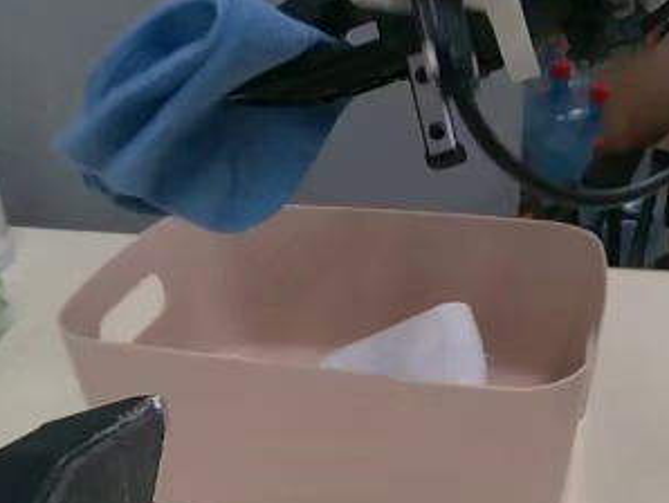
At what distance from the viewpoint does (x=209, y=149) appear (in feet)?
1.024

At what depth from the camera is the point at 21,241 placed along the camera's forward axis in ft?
2.485

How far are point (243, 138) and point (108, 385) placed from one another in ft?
0.473

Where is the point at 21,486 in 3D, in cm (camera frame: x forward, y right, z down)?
(7.2, -2.5, 1.9)

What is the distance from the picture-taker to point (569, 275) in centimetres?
45.8

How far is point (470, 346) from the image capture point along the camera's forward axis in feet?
1.440

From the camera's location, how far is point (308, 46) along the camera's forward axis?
0.290m

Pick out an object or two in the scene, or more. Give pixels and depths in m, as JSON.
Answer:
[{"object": "light blue socks", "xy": [191, 104], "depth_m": 0.288}]

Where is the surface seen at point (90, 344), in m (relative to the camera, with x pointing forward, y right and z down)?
(0.386, -0.104, 0.040)

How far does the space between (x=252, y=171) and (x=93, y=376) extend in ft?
0.447

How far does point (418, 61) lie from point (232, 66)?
58mm

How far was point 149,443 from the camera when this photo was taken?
96mm

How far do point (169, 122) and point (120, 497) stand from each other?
218 millimetres

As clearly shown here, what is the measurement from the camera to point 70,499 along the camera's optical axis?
0.073 m

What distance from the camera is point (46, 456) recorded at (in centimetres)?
7.7
